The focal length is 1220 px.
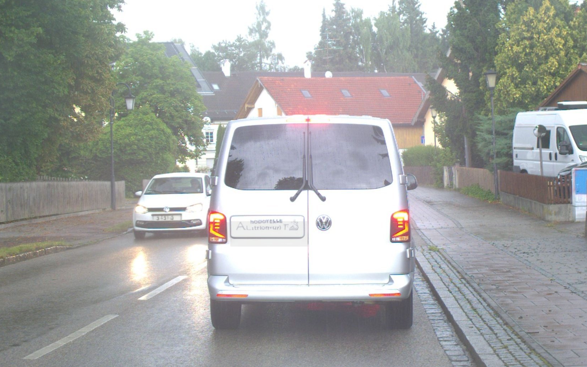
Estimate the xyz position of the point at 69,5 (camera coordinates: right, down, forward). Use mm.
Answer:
(-5539, -4372, 30381)

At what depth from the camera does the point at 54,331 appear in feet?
36.3

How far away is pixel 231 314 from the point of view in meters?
10.4

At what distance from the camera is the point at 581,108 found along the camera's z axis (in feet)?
112

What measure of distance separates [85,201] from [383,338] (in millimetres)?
29671

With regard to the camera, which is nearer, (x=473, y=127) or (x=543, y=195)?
(x=543, y=195)

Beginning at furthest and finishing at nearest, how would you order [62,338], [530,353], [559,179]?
1. [559,179]
2. [62,338]
3. [530,353]

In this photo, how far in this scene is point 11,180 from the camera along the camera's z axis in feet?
103

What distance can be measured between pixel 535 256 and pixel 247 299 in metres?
8.87

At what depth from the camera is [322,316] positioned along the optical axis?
10.3 meters

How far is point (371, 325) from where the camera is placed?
1033 cm

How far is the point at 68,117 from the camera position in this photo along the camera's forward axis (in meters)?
35.8

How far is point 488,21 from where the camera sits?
4587 centimetres

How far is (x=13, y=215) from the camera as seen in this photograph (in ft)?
101

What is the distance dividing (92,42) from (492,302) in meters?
22.4

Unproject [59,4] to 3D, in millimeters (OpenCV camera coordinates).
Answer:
(-5772, -4396, 30269)

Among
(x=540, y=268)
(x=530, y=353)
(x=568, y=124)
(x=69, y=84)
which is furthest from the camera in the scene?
(x=568, y=124)

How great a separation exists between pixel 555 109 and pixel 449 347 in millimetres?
26718

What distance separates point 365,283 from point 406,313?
0.43 meters

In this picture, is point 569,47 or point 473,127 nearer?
point 569,47

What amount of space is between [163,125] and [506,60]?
2207 centimetres

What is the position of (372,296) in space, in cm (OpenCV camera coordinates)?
(66, 95, 1030)

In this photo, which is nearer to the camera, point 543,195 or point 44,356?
point 44,356
